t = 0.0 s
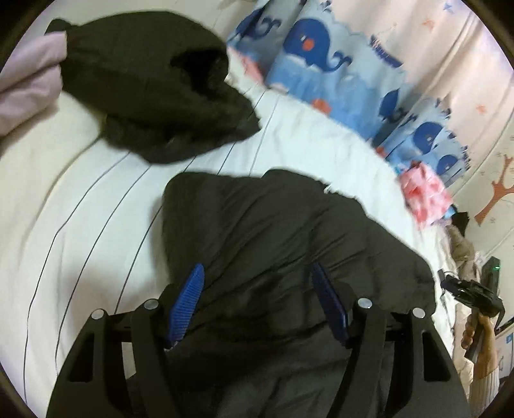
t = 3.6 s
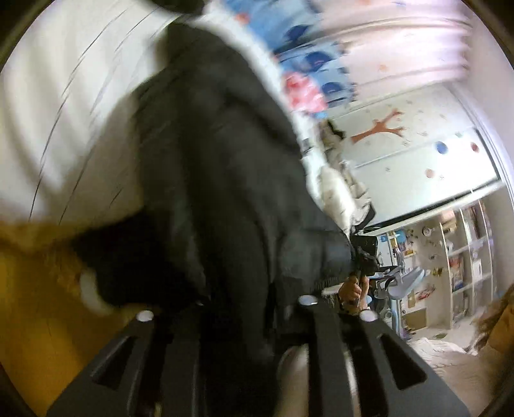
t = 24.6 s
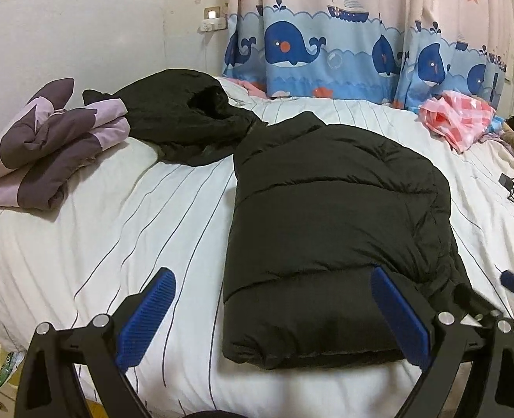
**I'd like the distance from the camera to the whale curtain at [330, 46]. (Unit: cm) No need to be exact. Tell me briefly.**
87 cm, roughly.

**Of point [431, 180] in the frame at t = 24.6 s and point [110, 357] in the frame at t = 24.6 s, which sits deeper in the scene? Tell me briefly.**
Point [431, 180] in the frame at t = 24.6 s, by depth.

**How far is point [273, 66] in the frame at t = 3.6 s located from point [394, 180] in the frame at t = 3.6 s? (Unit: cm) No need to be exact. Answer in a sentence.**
I get 145 cm.

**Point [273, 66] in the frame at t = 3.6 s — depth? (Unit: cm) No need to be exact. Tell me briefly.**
Roughly 90 cm from the viewpoint.

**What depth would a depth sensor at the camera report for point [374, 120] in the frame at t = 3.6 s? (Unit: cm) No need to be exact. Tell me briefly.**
Depth: 162 cm.

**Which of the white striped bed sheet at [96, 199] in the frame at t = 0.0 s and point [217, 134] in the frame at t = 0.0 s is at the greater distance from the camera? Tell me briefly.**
Looks like point [217, 134] in the frame at t = 0.0 s.

